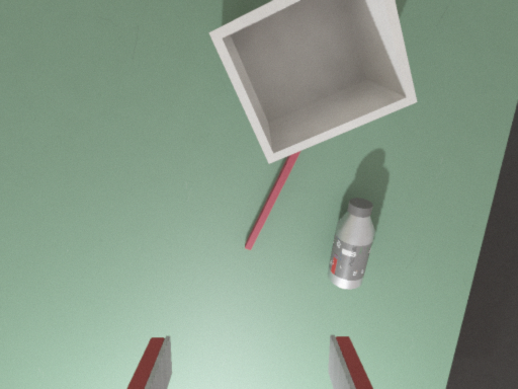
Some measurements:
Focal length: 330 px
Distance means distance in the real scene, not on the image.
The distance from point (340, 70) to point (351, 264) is 247 mm.
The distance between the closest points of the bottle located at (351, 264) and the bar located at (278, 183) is 87 mm.
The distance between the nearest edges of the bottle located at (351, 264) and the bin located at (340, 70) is 127 mm.
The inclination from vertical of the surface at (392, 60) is 0°.
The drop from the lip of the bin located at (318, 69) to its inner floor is 109 mm.
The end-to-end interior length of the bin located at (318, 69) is 123 mm.
